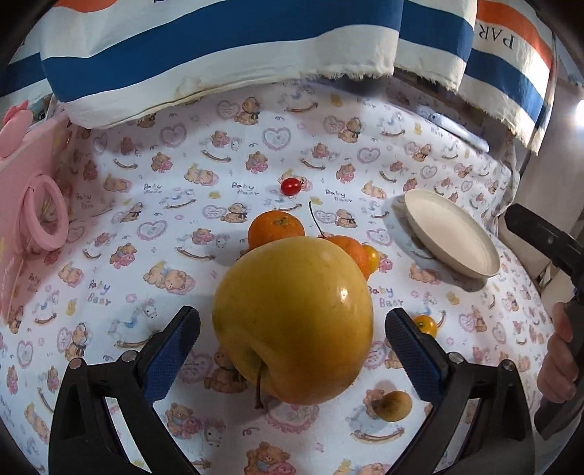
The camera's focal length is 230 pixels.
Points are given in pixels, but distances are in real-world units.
**What is the direct line distance between the spot at <287, 121> and the spot at <376, 273>? A rough figure will do. Answer in a sentence.**
The Euclidean distance from the spot at <287, 121> to the spot at <376, 273> measures 20cm.

**Out of the spot at <376, 273> and the spot at <178, 397>, which one is the farther away? Answer in a sentence.**
When the spot at <376, 273> and the spot at <178, 397> are compared by camera distance, the farther is the spot at <376, 273>.

**What's the z-distance of the spot at <193, 256> from the camera? A rough figure will do. Answer in a sentence.**
The estimated depth of the spot at <193, 256> from the camera is 19cm.

